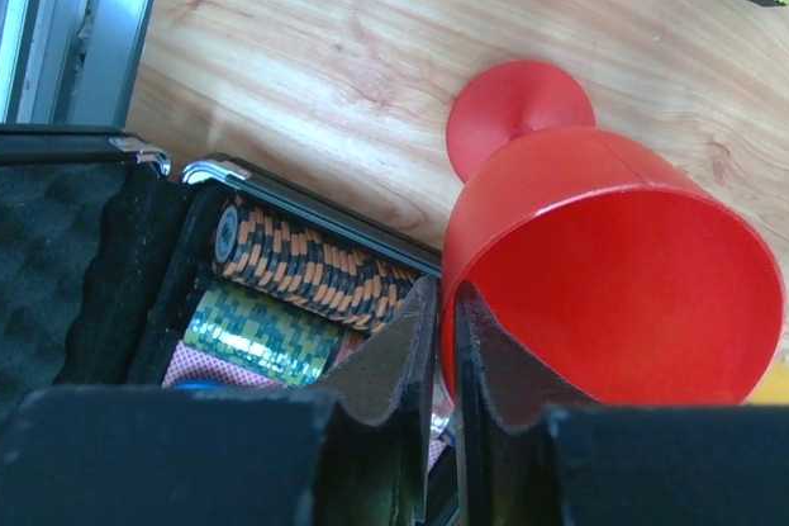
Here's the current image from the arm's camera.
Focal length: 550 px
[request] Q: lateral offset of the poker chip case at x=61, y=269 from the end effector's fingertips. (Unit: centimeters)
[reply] Left: 16.9 cm.
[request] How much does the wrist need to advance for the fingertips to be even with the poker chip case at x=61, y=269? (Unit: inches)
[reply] 2.1 in.
